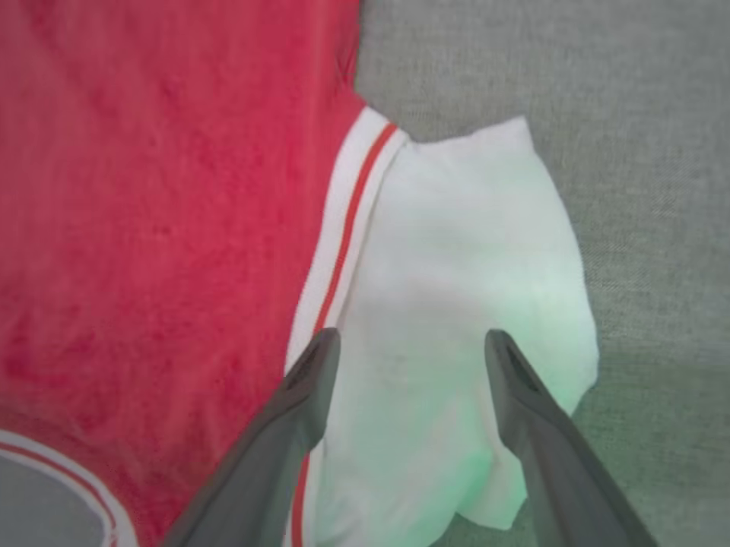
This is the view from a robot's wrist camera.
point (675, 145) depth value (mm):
118
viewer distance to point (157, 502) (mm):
155
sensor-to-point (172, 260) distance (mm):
159
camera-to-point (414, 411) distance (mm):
123
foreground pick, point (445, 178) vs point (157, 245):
point (445, 178)
